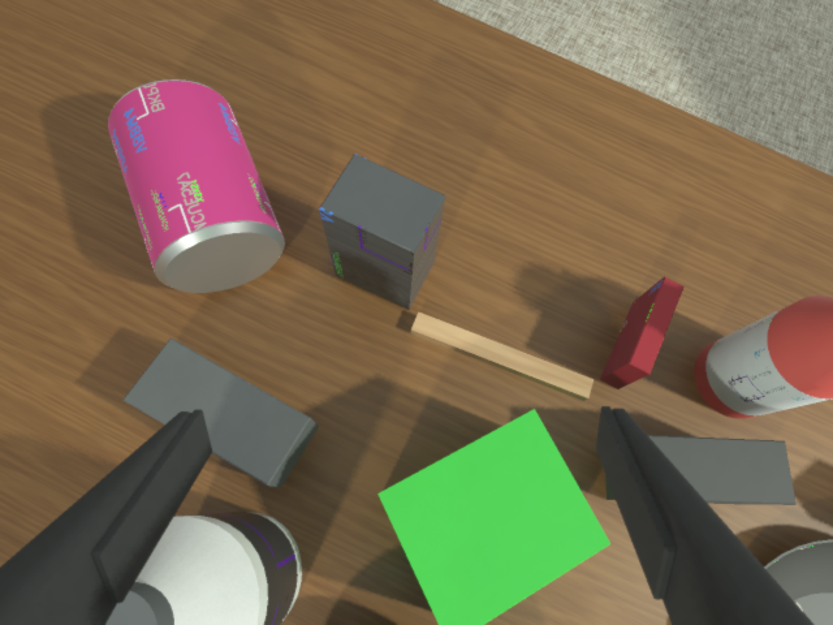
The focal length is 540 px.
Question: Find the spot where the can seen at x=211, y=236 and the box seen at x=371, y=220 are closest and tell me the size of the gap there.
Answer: Approx. 2.9 centimetres.

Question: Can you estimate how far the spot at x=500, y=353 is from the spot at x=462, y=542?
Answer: Approx. 12.9 centimetres.

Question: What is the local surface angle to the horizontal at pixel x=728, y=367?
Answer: Approx. 90°.

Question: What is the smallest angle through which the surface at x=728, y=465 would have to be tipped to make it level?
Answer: Approx. 0°.

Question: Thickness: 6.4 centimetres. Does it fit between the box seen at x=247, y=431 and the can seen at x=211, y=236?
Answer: No.

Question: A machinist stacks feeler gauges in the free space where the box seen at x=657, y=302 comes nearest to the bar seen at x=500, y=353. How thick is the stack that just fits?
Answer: Approx. 0.7 centimetres.

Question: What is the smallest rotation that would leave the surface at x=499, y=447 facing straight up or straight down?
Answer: Approx. 0°.

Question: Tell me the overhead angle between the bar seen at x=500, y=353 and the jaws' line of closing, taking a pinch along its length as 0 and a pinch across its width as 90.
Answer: Approx. 21°.

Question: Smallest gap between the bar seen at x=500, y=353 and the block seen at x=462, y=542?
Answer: Approx. 3.4 centimetres.

